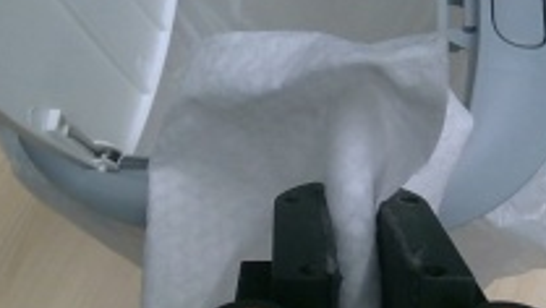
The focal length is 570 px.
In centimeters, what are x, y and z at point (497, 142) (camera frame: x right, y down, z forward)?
(7.5, -0.4, 18.7)

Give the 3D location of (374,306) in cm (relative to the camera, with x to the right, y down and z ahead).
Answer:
(1.6, 2.4, 8.9)

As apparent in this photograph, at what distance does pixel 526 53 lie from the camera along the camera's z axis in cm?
20.0

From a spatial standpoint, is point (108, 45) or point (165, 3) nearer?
point (108, 45)

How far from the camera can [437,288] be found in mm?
74

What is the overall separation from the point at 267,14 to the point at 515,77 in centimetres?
17.2

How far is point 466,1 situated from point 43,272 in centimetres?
37.1

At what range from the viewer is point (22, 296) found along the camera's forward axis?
43.6 centimetres

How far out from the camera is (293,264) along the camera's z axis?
82 mm

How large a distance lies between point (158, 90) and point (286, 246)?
0.542 ft

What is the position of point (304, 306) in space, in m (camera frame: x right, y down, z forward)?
(0.004, 0.021, 0.078)

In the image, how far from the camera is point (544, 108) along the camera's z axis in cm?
19.3

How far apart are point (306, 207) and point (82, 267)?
1.248ft

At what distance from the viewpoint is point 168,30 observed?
0.253m

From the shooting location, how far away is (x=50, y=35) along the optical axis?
177mm

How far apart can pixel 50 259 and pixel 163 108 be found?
0.869 ft

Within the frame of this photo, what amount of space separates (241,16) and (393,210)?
0.261 metres

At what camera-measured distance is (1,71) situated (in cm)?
15.2

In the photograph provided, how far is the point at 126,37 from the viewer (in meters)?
0.223
